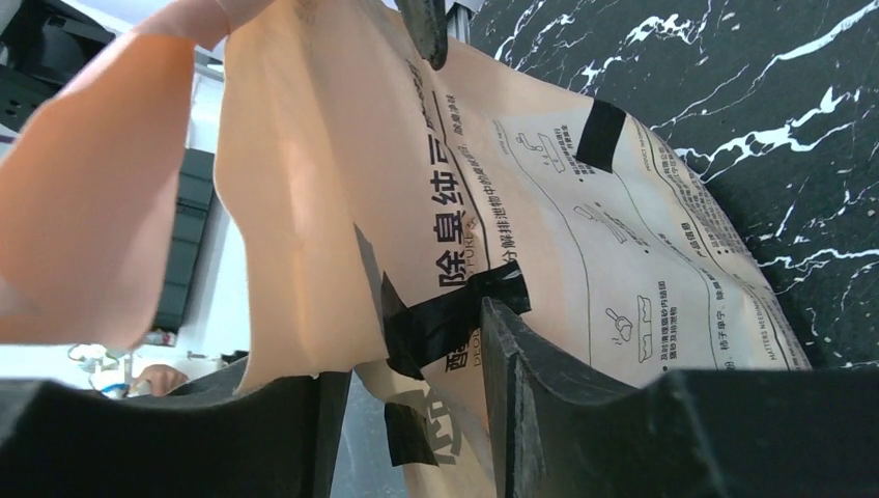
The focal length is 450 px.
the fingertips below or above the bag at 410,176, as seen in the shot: below
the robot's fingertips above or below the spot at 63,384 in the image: above
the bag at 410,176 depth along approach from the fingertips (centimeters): 2.5
